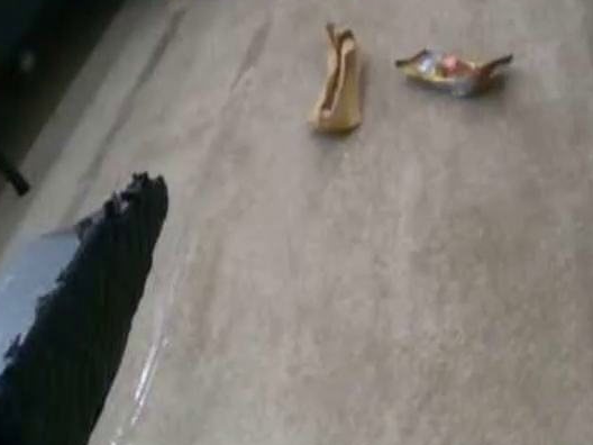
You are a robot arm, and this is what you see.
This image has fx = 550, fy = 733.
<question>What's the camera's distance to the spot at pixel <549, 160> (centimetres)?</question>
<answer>approximately 63.2 centimetres</answer>
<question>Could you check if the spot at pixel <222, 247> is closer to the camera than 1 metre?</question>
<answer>yes</answer>
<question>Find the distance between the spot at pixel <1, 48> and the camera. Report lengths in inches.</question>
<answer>approximately 48.8 inches</answer>
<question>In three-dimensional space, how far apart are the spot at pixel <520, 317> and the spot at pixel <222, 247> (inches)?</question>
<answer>approximately 17.7 inches</answer>
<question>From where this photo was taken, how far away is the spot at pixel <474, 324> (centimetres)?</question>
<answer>approximately 56.1 centimetres</answer>
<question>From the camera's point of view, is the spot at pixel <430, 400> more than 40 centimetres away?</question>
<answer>yes</answer>
